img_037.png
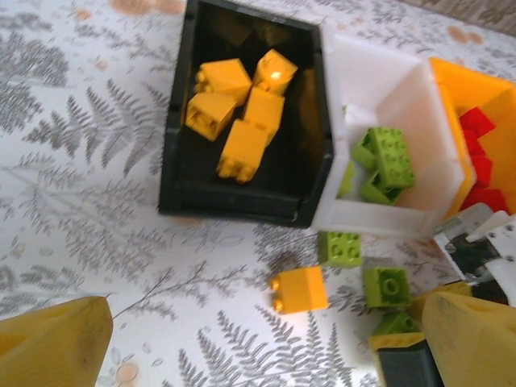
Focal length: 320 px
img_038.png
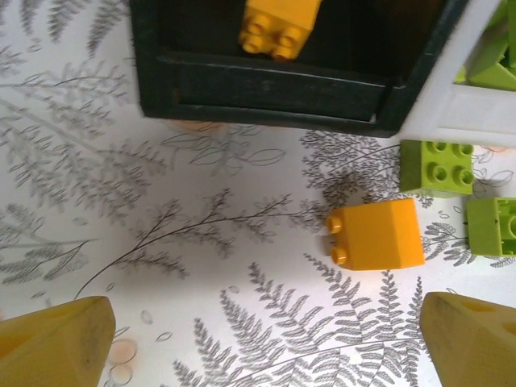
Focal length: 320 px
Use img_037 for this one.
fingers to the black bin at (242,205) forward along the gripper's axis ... 14.2 centimeters
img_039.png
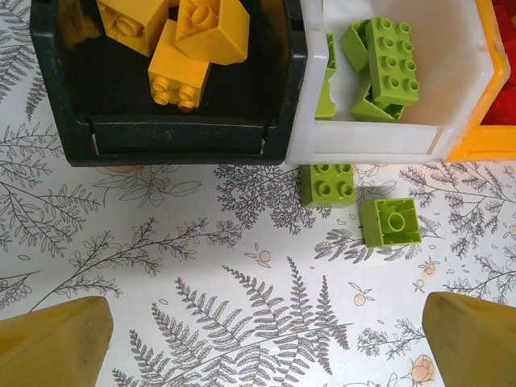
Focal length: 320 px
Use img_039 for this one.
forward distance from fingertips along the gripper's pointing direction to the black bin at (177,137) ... 9.7 centimeters
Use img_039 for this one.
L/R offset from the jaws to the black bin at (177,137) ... 4.7 centimeters to the left
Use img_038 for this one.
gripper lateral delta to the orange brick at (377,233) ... 5.3 centimeters to the right
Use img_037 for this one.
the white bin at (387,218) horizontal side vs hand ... right
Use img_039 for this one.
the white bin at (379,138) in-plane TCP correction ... 7.4 centimeters to the right / 1.6 centimeters up
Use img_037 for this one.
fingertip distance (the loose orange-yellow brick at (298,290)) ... 15.1 centimeters
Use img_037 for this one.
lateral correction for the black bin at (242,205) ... 1.6 centimeters to the left
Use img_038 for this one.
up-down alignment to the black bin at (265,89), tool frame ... 5.4 centimeters up
